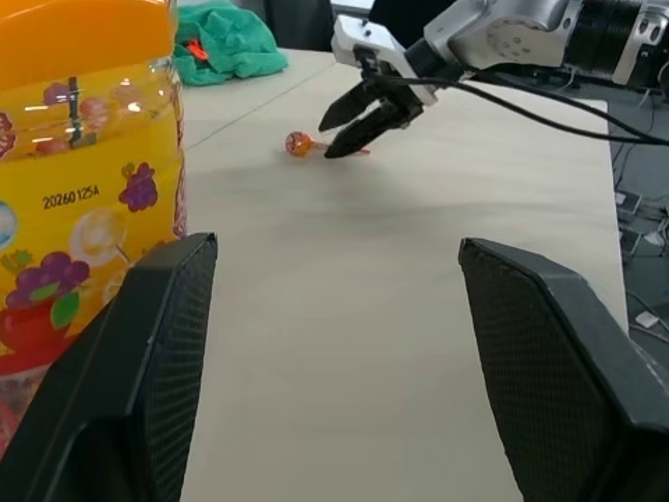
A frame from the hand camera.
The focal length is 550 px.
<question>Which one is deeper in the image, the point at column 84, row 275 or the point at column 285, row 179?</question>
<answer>The point at column 285, row 179</answer>
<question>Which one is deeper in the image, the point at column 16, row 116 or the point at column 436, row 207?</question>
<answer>The point at column 436, row 207</answer>
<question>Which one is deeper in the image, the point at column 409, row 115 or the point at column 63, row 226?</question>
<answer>The point at column 409, row 115</answer>
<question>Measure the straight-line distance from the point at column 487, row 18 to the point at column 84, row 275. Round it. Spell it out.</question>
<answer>Fourteen inches</answer>
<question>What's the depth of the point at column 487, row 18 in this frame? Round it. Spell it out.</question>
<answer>Sixteen inches</answer>
